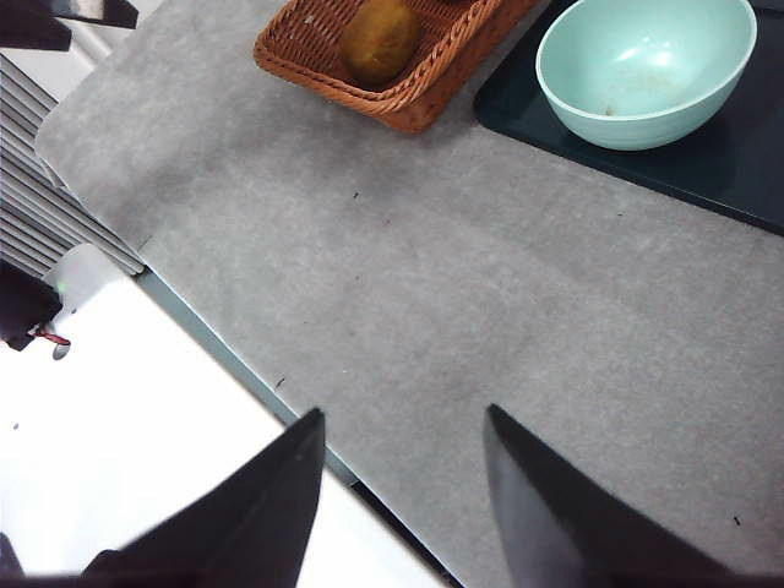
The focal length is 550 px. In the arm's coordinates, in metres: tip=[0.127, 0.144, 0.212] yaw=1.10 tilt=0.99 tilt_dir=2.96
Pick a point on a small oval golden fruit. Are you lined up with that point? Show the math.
Small oval golden fruit: pixel (380, 39)
Going straight down, the gripper lands at: (556, 544)
Gap right in the picture: about -0.076 m
Gap up in the picture: about 0.359 m
Picture right, in the arm's axes = (cos(yaw), sin(yaw)) = (cos(1.10), sin(1.10)) = (0.454, 0.891)
Picture up, in the arm's axes = (-sin(yaw), cos(yaw)) = (-0.891, 0.454)
Move = gap right * picture right + gap up * picture up = -0.076 * (0.454, 0.891) + 0.359 * (-0.891, 0.454) = (-0.354, 0.095) m
Goal = tip + move = (0.127, 0.144) + (-0.354, 0.095) = (-0.227, 0.239) m
Length of the move = sqrt((-0.354)^2 + 0.095^2) = 0.367 m
Lined up (within 0.02 m)? 0.367 >= 0.02, so no
